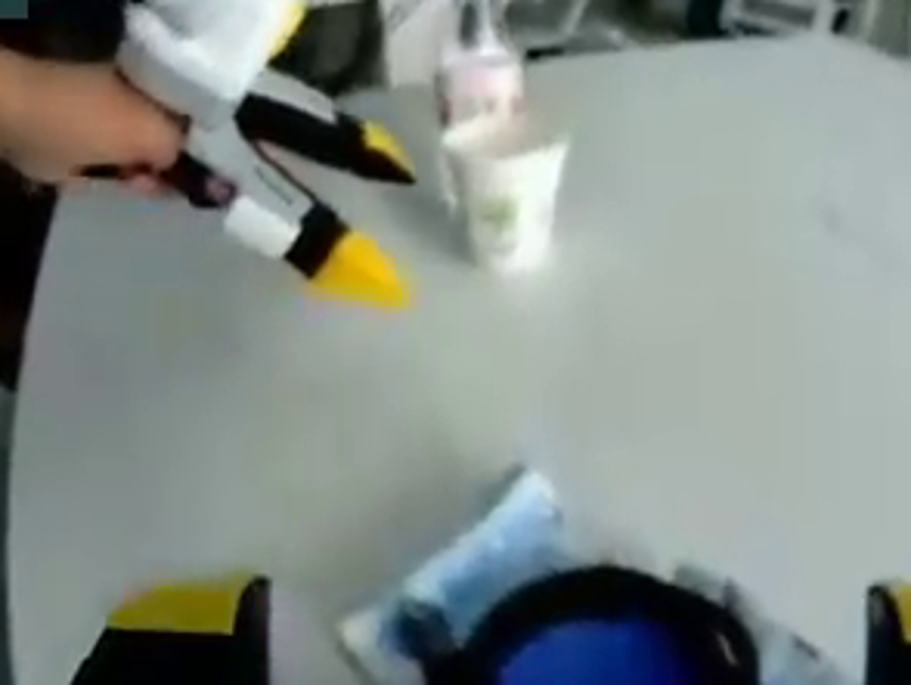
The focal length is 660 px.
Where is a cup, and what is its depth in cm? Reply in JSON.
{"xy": [503, 162], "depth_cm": 35.8}
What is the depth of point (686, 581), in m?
0.230
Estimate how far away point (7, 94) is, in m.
0.207
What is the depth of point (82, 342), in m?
0.342
